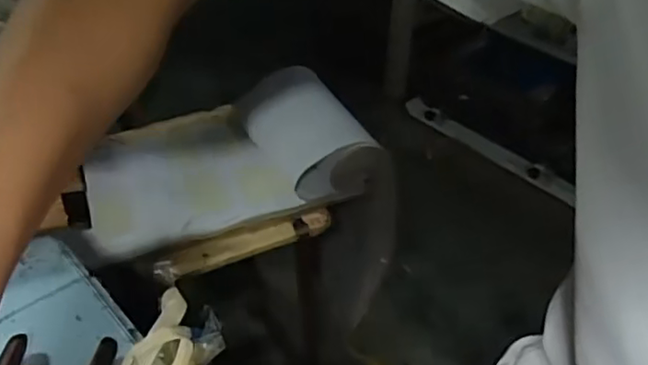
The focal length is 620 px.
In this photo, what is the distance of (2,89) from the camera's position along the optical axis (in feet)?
0.844

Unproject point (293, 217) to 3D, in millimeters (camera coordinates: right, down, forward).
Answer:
(-45, 51, 889)

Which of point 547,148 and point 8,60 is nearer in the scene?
point 8,60

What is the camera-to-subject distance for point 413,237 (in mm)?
1728

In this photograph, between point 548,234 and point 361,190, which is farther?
point 548,234

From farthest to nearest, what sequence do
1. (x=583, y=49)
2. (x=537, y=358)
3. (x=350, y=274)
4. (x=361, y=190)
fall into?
(x=350, y=274)
(x=361, y=190)
(x=537, y=358)
(x=583, y=49)

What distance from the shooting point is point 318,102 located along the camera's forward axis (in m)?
0.962

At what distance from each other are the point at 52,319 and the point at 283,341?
0.902 m

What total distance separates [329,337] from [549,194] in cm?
89.9

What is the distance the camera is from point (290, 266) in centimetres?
137.8

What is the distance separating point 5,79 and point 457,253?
154.9cm

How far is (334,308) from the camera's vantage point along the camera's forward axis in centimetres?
139.3

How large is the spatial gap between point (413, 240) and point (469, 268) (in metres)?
0.171

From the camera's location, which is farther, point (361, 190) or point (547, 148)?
point (547, 148)

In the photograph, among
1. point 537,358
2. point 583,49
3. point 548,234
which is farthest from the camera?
point 548,234

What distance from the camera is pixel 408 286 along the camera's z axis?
63.07 inches

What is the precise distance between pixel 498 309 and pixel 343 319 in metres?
0.428

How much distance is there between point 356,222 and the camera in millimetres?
1017

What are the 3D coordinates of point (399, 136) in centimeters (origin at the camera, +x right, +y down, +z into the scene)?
(24.3, -14.8, 199.5)

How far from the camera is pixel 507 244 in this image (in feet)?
5.690

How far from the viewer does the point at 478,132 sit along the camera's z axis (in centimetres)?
200.6

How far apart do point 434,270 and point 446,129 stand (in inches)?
22.93

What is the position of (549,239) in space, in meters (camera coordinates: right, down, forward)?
(0.638, 0.161, 1.745)
